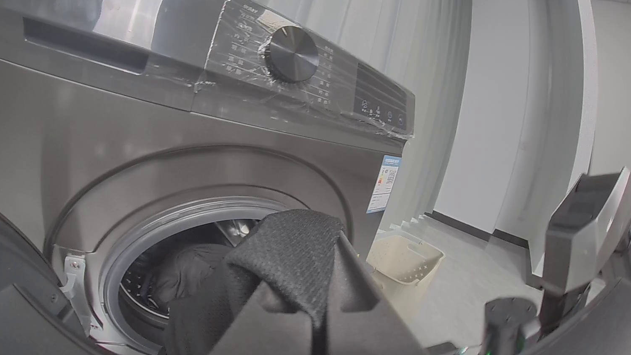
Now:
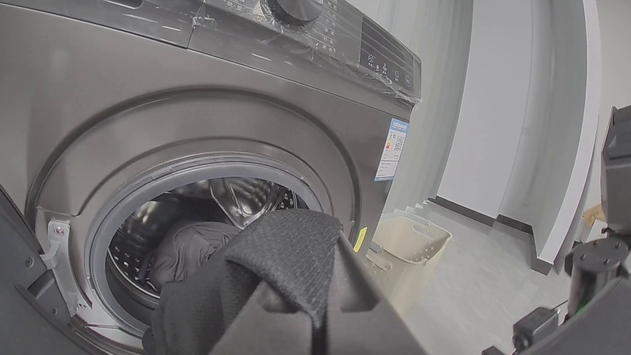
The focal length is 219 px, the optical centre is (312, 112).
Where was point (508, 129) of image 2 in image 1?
[505, 145]
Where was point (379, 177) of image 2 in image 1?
[371, 209]
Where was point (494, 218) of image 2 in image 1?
[490, 232]
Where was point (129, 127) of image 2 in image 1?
[139, 180]
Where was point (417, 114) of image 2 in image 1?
[413, 131]
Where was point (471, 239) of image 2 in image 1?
[467, 254]
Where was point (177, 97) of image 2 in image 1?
[182, 153]
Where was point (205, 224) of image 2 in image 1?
[204, 246]
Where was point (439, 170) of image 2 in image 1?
[436, 185]
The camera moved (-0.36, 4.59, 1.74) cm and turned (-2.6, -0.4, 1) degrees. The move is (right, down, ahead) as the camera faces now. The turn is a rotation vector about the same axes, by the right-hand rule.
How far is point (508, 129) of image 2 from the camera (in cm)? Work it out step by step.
In image 1: (505, 145)
Lens distortion: too large to triangulate
Estimated depth ≈ 173.9 cm
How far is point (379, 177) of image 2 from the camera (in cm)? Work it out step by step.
In image 1: (371, 209)
Lens distortion: too large to triangulate
Estimated depth ≈ 36.0 cm
